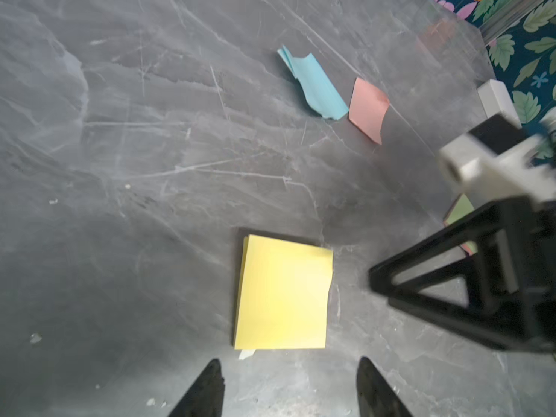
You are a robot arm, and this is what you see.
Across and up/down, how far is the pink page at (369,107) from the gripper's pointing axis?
Right 96 mm and up 70 mm.
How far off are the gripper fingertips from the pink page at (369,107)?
310 mm.
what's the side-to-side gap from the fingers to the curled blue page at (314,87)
Right 22 mm.
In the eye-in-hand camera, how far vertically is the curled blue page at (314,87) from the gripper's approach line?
Up 91 mm.
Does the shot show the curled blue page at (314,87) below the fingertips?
No.
